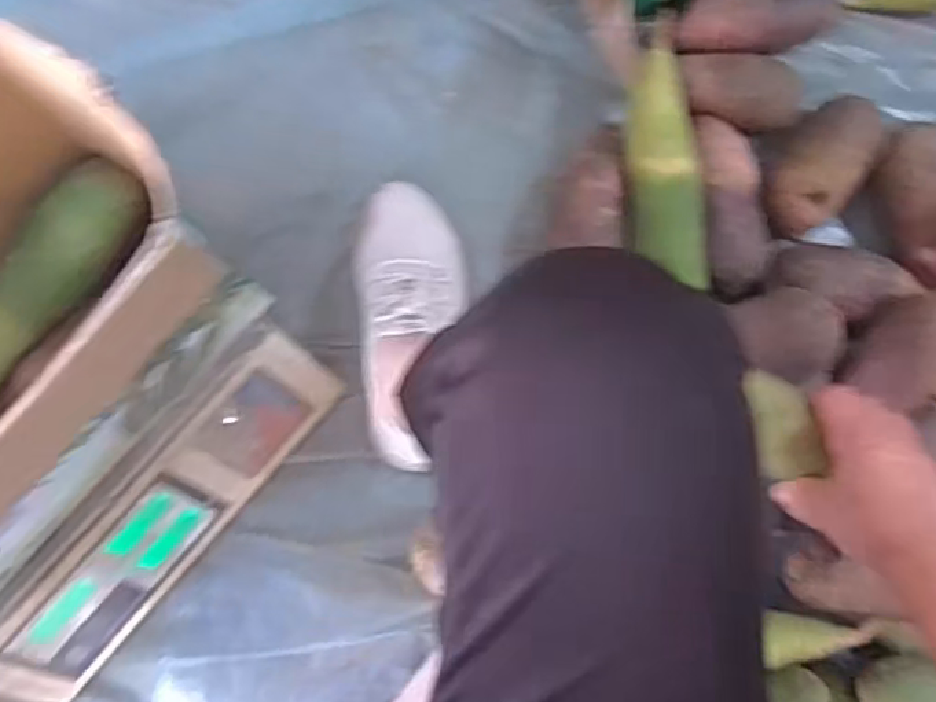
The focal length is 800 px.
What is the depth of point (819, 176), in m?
0.687
